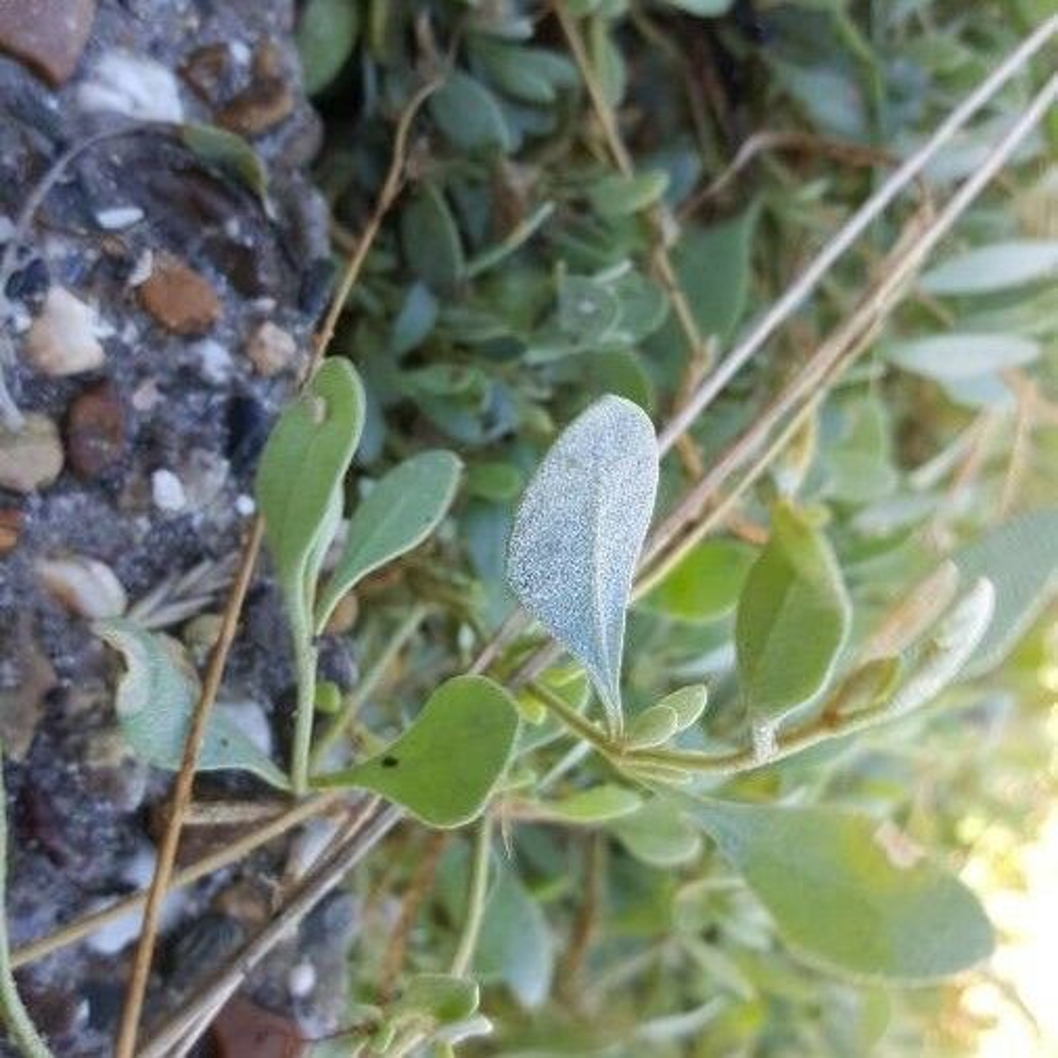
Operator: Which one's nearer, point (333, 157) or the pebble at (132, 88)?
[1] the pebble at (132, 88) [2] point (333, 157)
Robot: [1] the pebble at (132, 88)
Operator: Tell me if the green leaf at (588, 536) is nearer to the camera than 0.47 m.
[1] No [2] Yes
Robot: [2] Yes
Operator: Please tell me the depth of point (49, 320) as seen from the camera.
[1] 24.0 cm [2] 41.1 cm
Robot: [1] 24.0 cm
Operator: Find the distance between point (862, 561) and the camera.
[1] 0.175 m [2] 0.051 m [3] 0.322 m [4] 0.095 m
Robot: [3] 0.322 m
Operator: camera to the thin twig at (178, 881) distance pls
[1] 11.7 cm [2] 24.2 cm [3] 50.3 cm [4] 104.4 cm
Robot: [2] 24.2 cm
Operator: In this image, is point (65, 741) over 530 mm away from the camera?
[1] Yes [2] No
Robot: [2] No
